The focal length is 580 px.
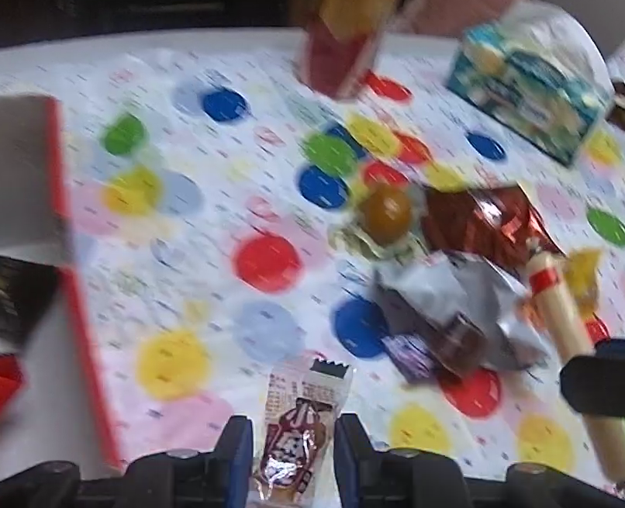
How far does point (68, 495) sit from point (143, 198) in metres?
0.323

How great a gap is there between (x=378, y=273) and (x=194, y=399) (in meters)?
0.153

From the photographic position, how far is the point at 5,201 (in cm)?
30.7

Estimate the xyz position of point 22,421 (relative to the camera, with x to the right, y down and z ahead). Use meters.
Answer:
(-0.149, 0.084, 0.262)

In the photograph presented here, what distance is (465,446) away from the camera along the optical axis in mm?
311

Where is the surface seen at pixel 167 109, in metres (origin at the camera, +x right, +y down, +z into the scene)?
(-0.118, -0.120, 0.459)

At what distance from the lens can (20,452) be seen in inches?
9.88

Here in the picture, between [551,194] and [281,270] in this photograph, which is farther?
[551,194]

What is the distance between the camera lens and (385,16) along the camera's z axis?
1.550 ft

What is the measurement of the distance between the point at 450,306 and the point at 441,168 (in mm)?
181

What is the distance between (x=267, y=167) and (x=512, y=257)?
0.630 ft

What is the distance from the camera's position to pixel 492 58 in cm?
53.5

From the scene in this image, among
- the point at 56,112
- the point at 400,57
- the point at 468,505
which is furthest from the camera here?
the point at 400,57

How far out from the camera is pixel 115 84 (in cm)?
46.9

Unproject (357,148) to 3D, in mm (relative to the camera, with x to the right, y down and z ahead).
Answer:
(38, -88, 475)

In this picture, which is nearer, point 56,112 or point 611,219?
point 56,112

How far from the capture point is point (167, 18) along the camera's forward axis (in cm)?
186.0

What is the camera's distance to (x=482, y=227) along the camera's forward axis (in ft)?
1.256

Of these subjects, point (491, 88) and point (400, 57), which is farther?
point (400, 57)

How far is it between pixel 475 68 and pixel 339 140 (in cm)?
18.9

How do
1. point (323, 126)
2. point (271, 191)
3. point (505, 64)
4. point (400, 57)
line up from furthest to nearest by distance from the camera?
point (400, 57) > point (505, 64) > point (323, 126) > point (271, 191)

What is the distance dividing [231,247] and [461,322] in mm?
152

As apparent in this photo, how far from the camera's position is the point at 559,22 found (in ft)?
1.722
